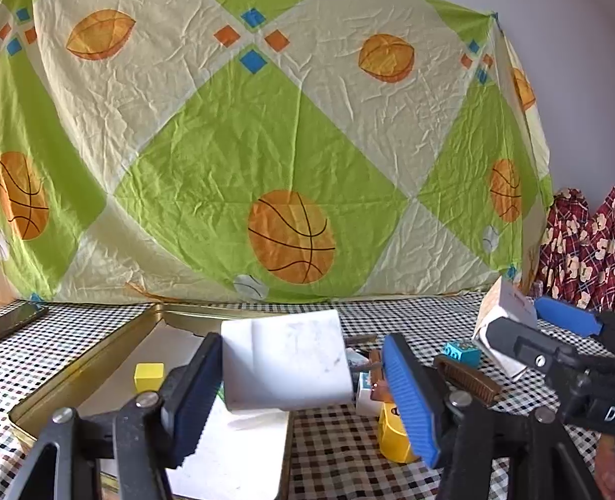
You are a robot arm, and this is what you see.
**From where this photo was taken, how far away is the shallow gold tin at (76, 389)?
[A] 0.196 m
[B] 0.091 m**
[A]

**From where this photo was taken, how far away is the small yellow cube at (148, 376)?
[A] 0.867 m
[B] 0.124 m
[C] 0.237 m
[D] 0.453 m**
[C]

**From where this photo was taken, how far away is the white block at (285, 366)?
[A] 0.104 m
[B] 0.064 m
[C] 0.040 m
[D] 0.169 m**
[A]

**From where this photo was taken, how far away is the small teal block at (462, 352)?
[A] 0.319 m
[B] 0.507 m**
[A]

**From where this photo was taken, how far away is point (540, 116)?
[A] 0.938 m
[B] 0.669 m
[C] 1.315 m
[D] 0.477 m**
[B]

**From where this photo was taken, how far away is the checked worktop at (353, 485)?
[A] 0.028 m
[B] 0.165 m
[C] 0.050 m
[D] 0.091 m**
[B]

